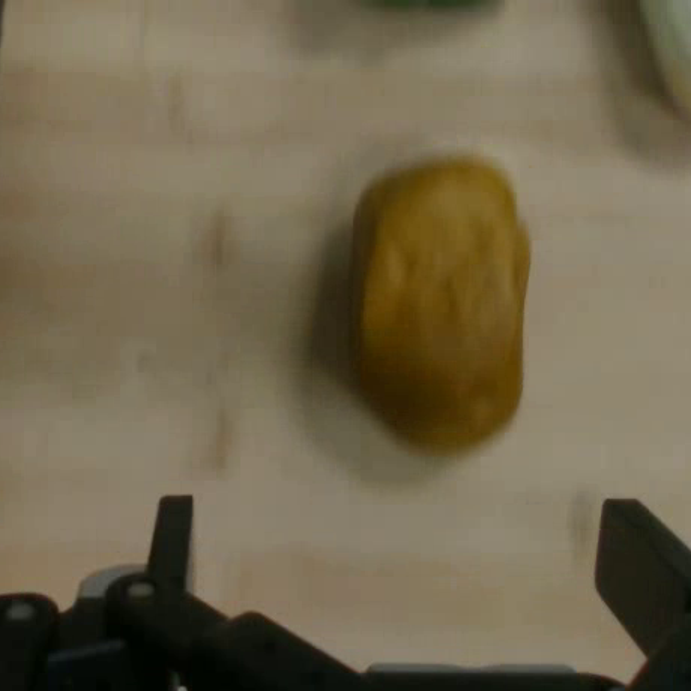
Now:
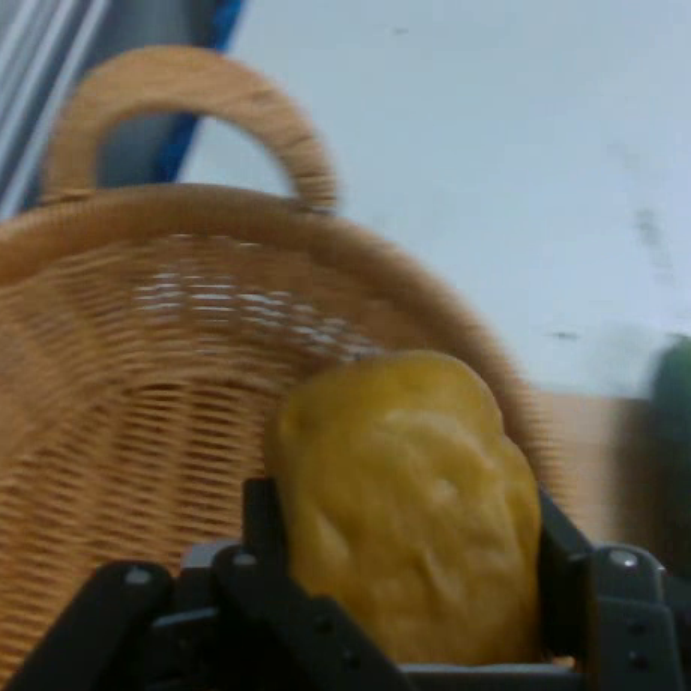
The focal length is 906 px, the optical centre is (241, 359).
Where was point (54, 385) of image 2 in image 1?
out of view
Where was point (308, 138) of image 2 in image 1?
out of view
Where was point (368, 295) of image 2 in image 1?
out of view
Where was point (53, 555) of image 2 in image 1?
out of view
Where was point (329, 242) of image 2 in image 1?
out of view
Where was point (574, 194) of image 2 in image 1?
out of view
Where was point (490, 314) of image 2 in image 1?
out of view
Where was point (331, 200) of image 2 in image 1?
out of view
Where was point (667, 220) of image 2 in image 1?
out of view
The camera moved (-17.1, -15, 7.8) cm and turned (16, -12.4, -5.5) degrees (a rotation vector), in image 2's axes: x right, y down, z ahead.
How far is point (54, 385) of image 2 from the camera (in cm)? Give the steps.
Same point in image 1: out of view, so can't triangulate
Estimated depth: about 35.4 cm
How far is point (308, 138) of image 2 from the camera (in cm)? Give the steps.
Same point in image 1: out of view, so can't triangulate
Estimated depth: about 29.1 cm
